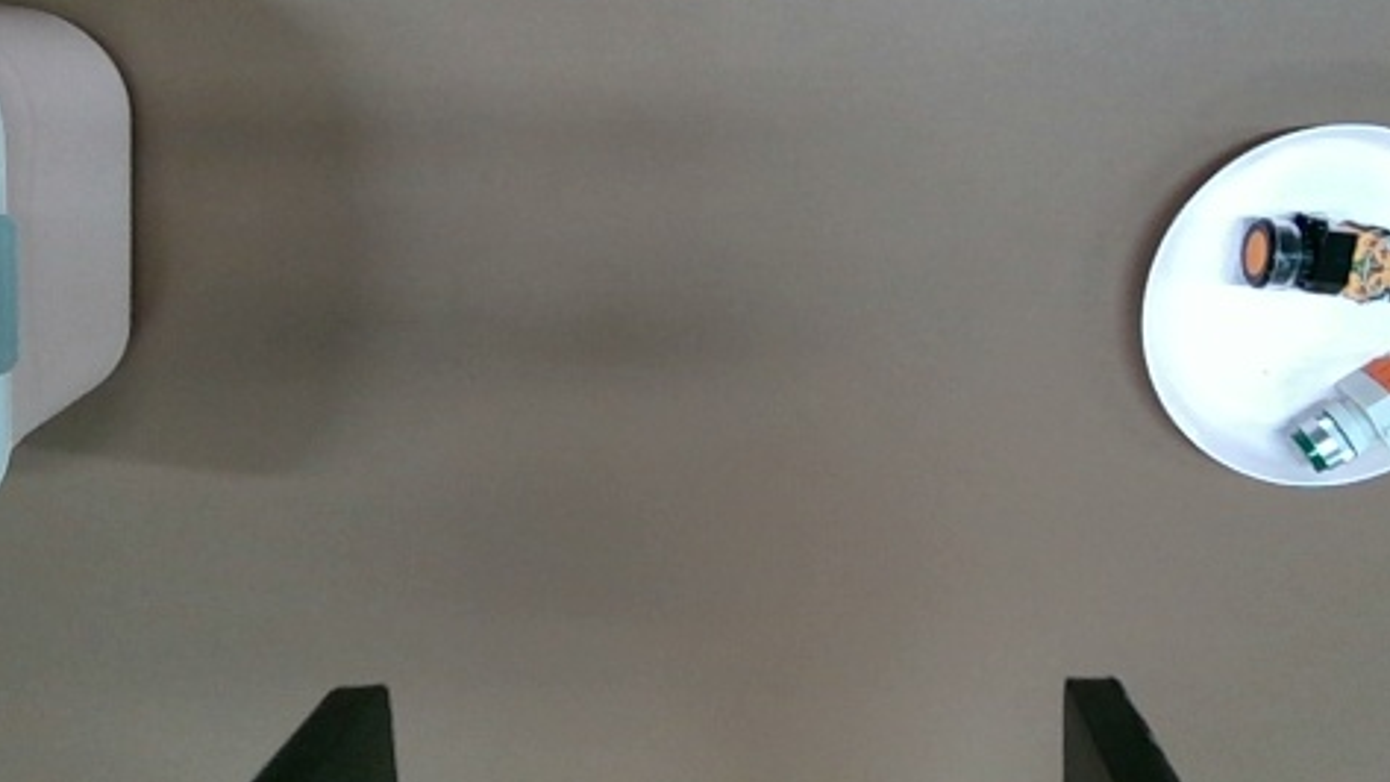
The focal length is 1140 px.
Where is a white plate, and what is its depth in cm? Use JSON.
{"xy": [1244, 357], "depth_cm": 57.8}
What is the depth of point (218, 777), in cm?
66.3
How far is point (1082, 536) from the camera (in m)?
0.608
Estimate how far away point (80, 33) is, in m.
0.534
